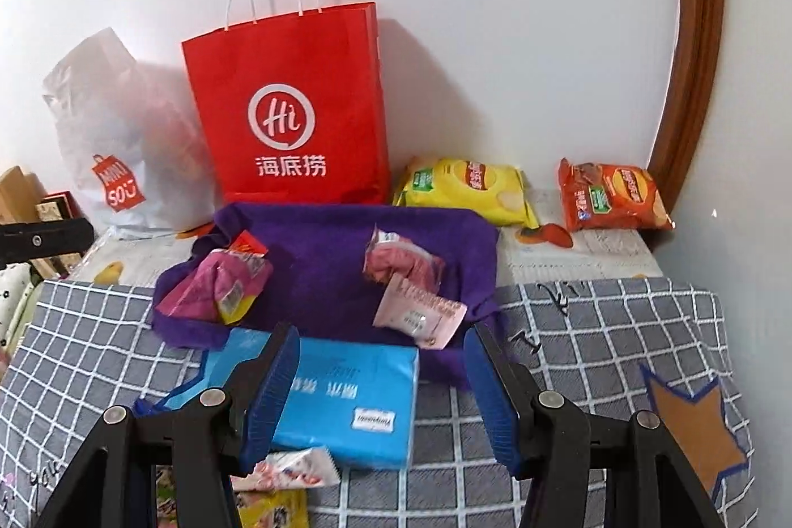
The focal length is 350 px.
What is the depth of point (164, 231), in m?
0.464
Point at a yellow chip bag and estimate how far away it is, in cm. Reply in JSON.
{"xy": [489, 191], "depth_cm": 44.0}
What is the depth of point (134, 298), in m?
0.352
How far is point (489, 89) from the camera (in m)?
0.434
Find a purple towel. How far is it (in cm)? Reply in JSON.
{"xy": [316, 289], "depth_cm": 36.8}
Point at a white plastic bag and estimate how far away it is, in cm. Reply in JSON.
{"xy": [134, 150], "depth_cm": 36.0}
